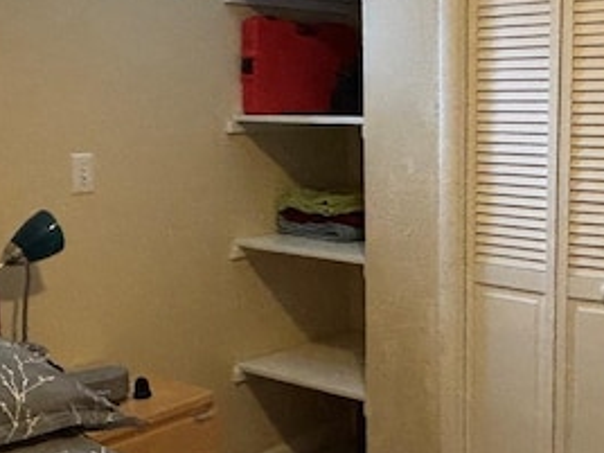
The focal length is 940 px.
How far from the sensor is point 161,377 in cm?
307

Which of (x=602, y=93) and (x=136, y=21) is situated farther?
(x=136, y=21)

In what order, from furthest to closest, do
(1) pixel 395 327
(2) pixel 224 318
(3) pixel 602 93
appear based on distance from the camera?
(2) pixel 224 318, (1) pixel 395 327, (3) pixel 602 93

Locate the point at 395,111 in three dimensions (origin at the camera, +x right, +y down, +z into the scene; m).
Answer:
(0.27, -0.33, 2.66)

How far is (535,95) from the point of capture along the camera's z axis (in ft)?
7.79

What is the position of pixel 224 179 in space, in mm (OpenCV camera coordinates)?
(-253, -161, 3253)

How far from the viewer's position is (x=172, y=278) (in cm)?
314

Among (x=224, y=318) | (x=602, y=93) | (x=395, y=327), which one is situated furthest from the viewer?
(x=224, y=318)

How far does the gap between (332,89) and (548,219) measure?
1.20 m

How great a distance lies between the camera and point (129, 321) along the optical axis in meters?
3.05

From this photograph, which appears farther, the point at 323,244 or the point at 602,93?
the point at 323,244

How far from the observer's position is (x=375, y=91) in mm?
2697

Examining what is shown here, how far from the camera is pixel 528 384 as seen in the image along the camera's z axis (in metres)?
2.48

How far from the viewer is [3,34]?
8.86ft

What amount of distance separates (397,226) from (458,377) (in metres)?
0.46

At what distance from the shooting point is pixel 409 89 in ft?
8.56

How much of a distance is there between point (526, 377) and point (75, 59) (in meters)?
1.58

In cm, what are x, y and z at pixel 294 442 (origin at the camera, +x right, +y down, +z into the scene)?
(-2, 80, 357)

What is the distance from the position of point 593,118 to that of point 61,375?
1.40 m

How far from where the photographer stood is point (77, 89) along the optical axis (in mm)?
2869

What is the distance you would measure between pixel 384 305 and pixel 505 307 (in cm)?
40

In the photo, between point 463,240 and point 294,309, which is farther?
point 294,309

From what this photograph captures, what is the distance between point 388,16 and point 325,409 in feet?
5.45
